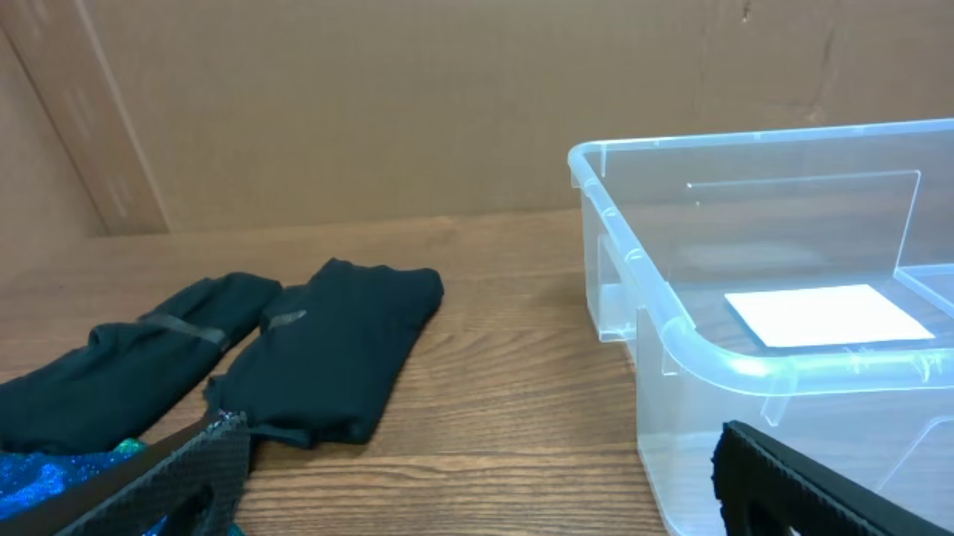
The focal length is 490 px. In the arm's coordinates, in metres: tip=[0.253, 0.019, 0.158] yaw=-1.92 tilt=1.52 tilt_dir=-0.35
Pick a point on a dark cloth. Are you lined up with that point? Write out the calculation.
Dark cloth: at (309, 378)
Where the gripper would land if lowered straight down: below the image
Error right in the image: about -0.117 m
Error up in the image: about 0.169 m
Image right, in the arm's axes = (cos(yaw), sin(yaw)) = (cos(-1.92), sin(-1.92)) = (-0.342, -0.940)
Image up, in the arm's axes = (-sin(yaw), cos(yaw)) = (0.940, -0.342)
Move = error right * image right + error up * image up = -0.117 * (-0.342, -0.940) + 0.169 * (0.940, -0.342) = (0.199, 0.052) m
New position = tip + move = (0.253, 0.019) + (0.199, 0.052) = (0.452, 0.071) m
Distance to move = sqrt(0.199^2 + 0.052^2) = 0.206 m
Lined up (within 0.02 m)? 0.206 >= 0.02, so no
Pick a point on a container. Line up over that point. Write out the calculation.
Container: at (813, 207)
Where the gripper would land if lowered straight down: below the image
Error right in the image: about 0.271 m
Error up in the image: about 0.305 m
Image right, in the arm's axes = (cos(yaw), sin(yaw)) = (cos(-1.92), sin(-1.92)) = (-0.342, -0.940)
Image up, in the arm's axes = (-sin(yaw), cos(yaw)) = (0.940, -0.342)
Move = error right * image right + error up * image up = 0.271 * (-0.342, -0.940) + 0.305 * (0.940, -0.342) = (0.194, -0.359) m
New position = tip + move = (0.253, 0.019) + (0.194, -0.359) = (0.447, -0.340) m
Distance to move = sqrt(0.194^2 + (-0.359)^2) = 0.408 m
Lined up before moving (within 0.02 m)? 0.408 >= 0.02, so no
